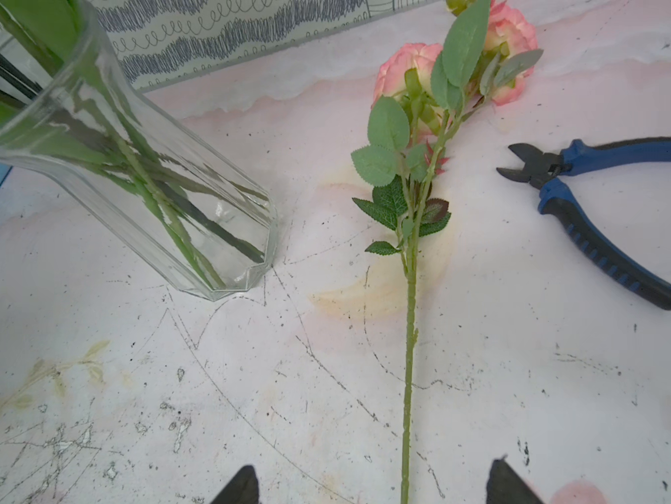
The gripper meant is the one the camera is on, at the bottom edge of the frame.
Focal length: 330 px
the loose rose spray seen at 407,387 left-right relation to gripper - Right
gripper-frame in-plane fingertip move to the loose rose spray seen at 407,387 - Right 2.5 cm, down 6.6 cm
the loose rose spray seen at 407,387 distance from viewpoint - 22.5 cm
